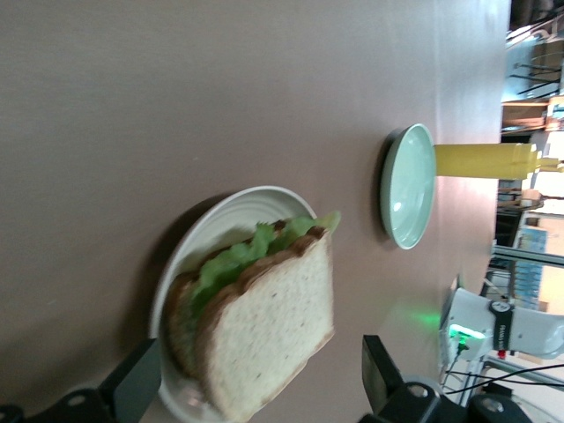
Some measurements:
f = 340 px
Input: Quick one: the spot at pixel (x=55, y=52) nearer the lens than the spot at pixel (x=477, y=44)?
Options: Yes | No
Output: Yes
Input: Under 0.13 m from the camera, the spot at pixel (x=88, y=54)?
Options: No | Yes
Output: No
Input: Need the farther of the spot at pixel (x=198, y=299) and the spot at pixel (x=81, y=119) from the camera.
Options: the spot at pixel (x=81, y=119) | the spot at pixel (x=198, y=299)
Output: the spot at pixel (x=198, y=299)
Input: Determine the distance from the spot at pixel (x=81, y=119) to the spot at pixel (x=88, y=54).
Options: 0.037 m | 0.061 m | 0.100 m | 0.164 m
Output: 0.037 m
Input: How far do you reckon the spot at pixel (x=420, y=82) is from the spot at pixel (x=477, y=44)?
Options: 0.440 m | 0.618 m
Output: 0.440 m
Input: How far does the camera sit from the spot at pixel (x=420, y=82)?
Options: 0.278 m | 0.591 m | 0.131 m
Output: 0.591 m
Input: Is the spot at pixel (x=197, y=341) out past 0.44 m from the camera?
Options: Yes | No
Output: No
Input: How distant is the spot at pixel (x=55, y=52) from the spot at pixel (x=198, y=299)?
Options: 0.079 m | 0.355 m | 0.037 m | 0.167 m
Output: 0.167 m
